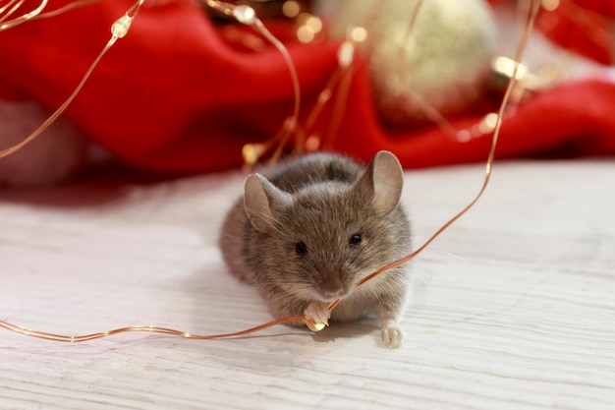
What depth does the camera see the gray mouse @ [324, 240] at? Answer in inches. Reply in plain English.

Maybe 7.7 inches.

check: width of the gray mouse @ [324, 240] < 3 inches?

Yes

